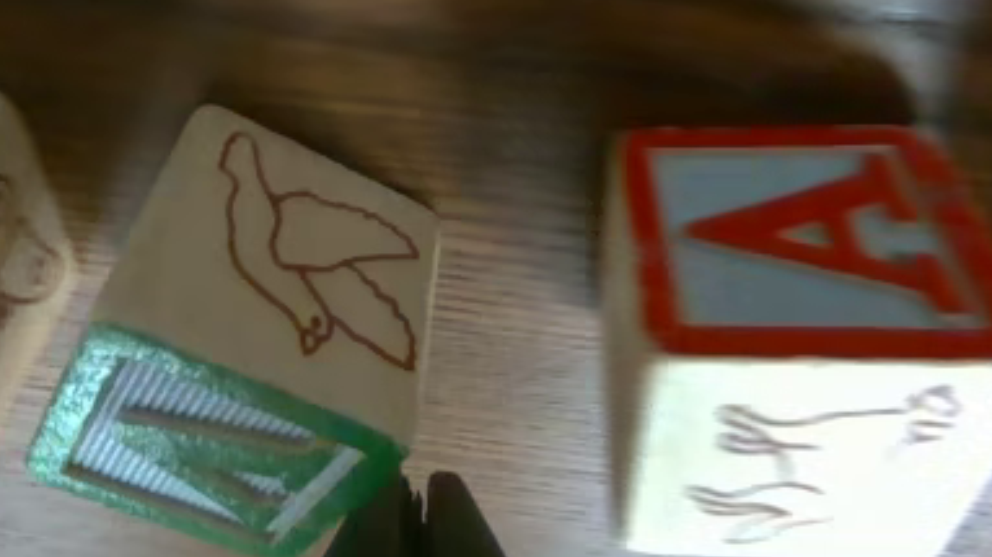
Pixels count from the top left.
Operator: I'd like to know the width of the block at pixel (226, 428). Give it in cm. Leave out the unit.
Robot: 3.0
